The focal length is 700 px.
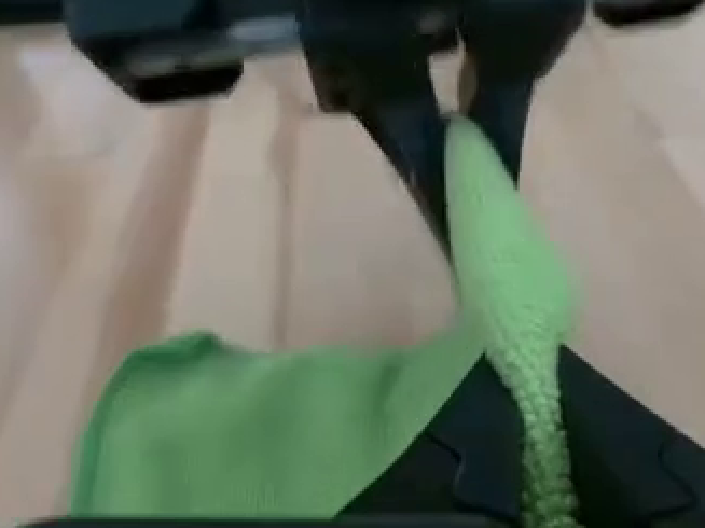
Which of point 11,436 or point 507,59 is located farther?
point 11,436

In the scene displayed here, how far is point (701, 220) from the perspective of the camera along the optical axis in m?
0.294

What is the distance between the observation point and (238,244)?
0.313 m

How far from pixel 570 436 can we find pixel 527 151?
289 mm

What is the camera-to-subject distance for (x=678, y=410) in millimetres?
224

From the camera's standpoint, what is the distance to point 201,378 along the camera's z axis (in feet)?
0.821

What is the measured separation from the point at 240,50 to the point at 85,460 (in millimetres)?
134

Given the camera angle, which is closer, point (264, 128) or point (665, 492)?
point (665, 492)

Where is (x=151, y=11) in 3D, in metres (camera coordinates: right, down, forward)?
(-0.050, -0.064, 0.185)

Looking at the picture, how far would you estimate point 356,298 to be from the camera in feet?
0.919

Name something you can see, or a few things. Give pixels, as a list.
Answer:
- tight ridge (499,261)

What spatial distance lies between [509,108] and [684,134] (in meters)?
0.202

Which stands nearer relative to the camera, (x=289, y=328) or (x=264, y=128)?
(x=289, y=328)

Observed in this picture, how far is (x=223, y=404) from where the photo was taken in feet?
0.785

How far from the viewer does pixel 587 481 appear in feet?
0.230

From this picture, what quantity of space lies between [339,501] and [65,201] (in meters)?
0.215

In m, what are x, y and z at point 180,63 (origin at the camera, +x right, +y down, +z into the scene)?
(-0.047, -0.056, 0.204)

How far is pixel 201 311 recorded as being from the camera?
0.284m
